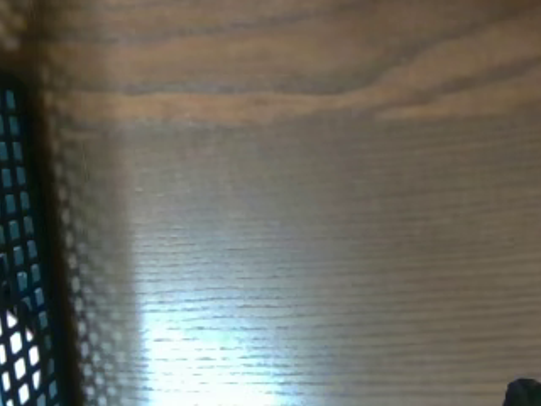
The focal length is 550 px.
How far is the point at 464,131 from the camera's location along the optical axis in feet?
0.874

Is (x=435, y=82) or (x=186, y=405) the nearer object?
(x=435, y=82)

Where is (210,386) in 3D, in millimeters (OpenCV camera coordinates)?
(-33, 99, 292)

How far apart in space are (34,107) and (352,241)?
17.7 cm

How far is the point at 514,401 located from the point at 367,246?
0.184 m

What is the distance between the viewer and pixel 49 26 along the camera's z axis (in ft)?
0.900

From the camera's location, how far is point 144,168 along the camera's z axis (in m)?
0.280

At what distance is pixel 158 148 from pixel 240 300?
0.293 ft

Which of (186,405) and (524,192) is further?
(186,405)

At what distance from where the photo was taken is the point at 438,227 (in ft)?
0.894

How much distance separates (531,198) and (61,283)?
0.243 m

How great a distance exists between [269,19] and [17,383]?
0.668ft

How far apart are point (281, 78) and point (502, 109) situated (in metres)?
0.105

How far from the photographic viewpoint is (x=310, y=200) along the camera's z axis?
27.6cm

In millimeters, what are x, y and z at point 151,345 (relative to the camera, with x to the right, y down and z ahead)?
(-65, 77, 291)

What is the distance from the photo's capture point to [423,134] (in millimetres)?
268

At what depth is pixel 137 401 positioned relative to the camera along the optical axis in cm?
29.6

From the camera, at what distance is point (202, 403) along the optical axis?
0.293 meters

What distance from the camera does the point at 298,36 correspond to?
0.266 m

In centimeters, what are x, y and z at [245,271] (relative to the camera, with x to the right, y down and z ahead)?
(-1.3, 3.5, 28.3)
